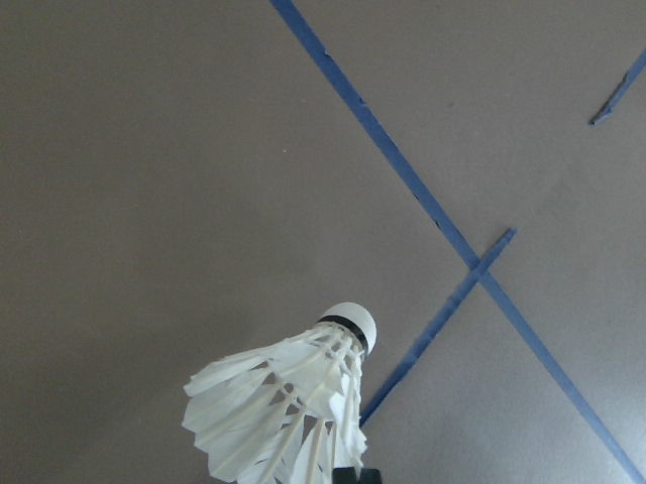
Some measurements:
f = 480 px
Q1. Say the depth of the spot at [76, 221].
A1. 19.8 cm

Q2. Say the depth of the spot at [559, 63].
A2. 32.3 cm

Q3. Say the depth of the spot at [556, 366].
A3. 34.5 cm

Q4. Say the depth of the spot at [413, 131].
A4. 27.4 cm

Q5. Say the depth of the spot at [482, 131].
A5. 29.6 cm

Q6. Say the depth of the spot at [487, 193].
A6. 30.1 cm

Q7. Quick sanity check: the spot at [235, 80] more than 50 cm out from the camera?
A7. no

